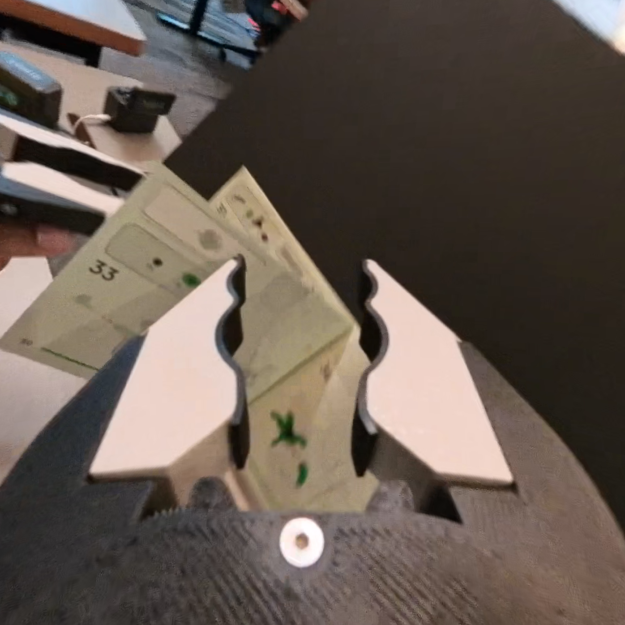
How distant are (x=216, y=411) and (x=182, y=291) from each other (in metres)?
0.13

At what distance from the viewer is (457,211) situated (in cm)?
19.2

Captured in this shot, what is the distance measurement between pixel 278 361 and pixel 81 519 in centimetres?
16.9

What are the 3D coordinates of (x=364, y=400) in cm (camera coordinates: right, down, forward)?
(1.1, 1.8, 7.7)

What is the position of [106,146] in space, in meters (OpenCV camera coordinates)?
(-0.309, -0.250, 0.517)

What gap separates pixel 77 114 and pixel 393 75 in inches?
21.12

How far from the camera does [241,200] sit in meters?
0.24

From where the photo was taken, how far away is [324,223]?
0.723 feet

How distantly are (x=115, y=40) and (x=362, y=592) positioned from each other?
2.802ft

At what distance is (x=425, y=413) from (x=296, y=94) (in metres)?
0.23

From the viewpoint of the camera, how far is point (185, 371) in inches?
3.23

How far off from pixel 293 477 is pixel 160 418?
6.36 inches

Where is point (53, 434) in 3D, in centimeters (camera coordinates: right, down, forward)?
(-4.9, 2.3, 6.8)

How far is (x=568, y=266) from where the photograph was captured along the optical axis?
0.567 feet

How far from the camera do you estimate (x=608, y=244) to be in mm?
167

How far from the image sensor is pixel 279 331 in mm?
226

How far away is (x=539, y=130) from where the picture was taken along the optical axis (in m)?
0.18

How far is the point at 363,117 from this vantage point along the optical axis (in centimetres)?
21.5
